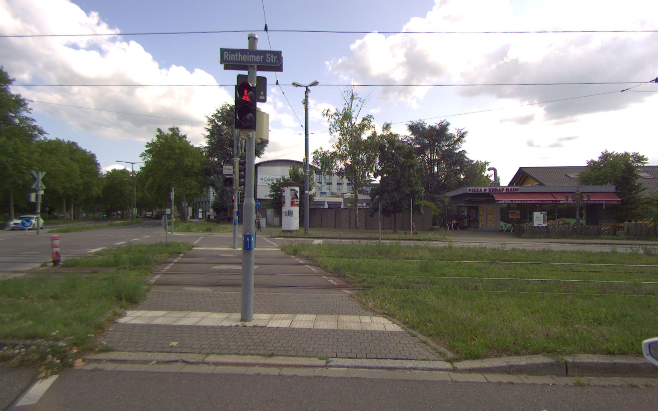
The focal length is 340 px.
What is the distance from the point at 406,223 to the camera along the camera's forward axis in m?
34.4

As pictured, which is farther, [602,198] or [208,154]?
[208,154]

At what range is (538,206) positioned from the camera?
30393 mm

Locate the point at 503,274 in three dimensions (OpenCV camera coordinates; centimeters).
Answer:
(417, 156, 820)

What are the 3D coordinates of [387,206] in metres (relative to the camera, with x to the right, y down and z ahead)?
(4.75, -0.17, 28.92)

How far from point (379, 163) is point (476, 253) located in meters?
19.4

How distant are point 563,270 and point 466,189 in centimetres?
2278

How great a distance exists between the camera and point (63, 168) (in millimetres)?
52496

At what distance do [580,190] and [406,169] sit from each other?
48.3 feet

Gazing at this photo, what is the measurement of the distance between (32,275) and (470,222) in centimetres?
3462

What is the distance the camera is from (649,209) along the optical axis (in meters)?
26.4

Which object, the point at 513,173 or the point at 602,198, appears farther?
the point at 513,173

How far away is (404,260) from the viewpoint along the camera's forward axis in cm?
1053

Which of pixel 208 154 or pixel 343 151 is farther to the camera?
pixel 208 154

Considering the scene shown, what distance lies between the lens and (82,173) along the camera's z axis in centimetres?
7404

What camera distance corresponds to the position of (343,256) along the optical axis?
36.0 feet

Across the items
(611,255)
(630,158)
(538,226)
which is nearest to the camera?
(611,255)

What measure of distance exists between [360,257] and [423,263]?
7.41 feet

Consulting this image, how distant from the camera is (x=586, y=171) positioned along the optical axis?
30.6 m

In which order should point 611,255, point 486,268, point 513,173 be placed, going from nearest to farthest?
1. point 486,268
2. point 611,255
3. point 513,173

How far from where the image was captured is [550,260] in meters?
10.9

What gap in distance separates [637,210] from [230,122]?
115ft

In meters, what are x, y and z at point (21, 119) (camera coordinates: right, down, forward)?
(-36.83, -10.16, 40.09)
